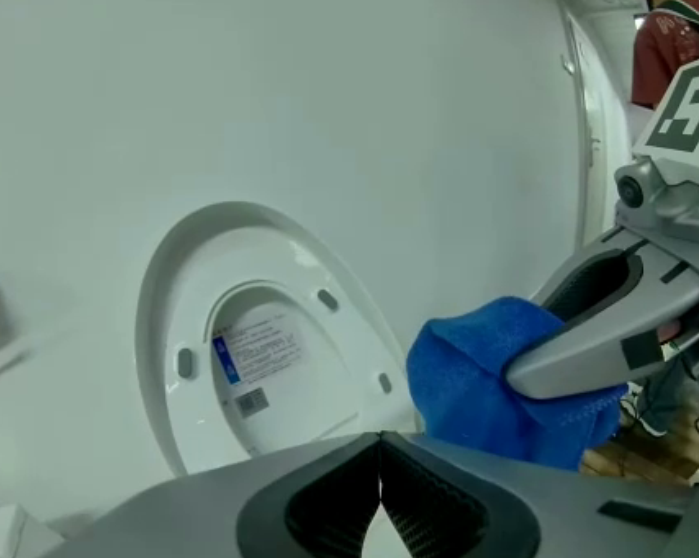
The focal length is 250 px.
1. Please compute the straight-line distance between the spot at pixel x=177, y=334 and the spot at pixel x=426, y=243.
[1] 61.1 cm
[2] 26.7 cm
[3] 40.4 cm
1
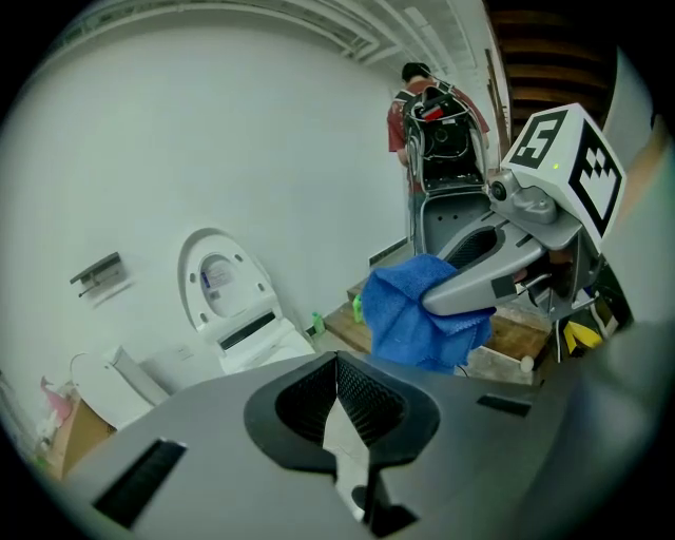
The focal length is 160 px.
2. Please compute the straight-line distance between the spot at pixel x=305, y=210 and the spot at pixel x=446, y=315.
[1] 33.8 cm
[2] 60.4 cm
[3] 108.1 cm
3
